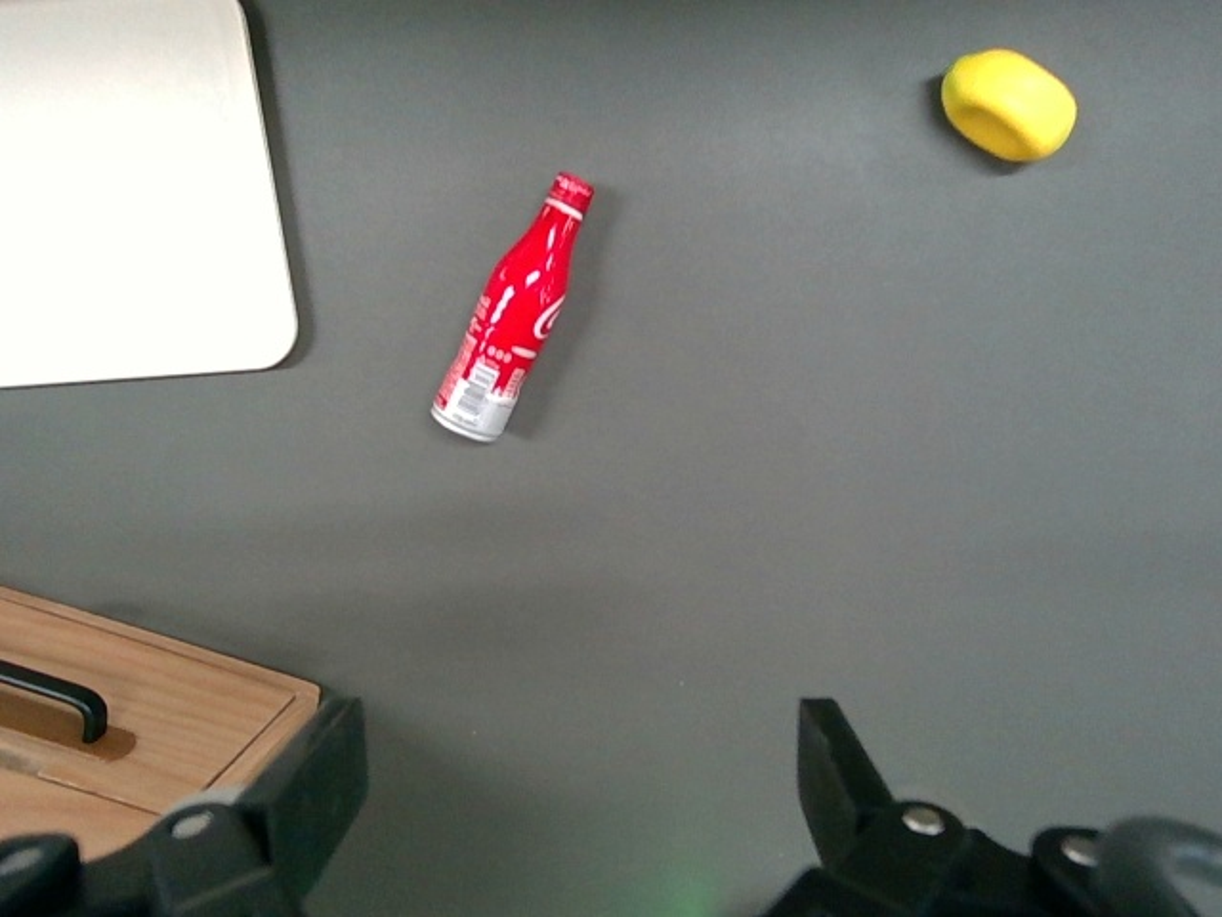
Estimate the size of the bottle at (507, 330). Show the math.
Actual size ≈ 18.7 cm
Opposite edges: (461, 435), (576, 176)
Apparent size = √((576 − 461)² + (435 − 176)²) = 283 px
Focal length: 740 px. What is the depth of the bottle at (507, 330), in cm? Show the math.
Distance from the camera = focal length × actual size ÷ apparent size = 740 × 18.7 ÷ 283 = 48.9 cm
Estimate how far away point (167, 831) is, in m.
0.095
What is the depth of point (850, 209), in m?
0.502
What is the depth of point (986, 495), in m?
0.541
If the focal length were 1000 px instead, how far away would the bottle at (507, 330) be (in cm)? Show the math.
Distance from the camera = focal length × actual size ÷ apparent size = 1000 × 18.7 ÷ 283 = 66.1 cm
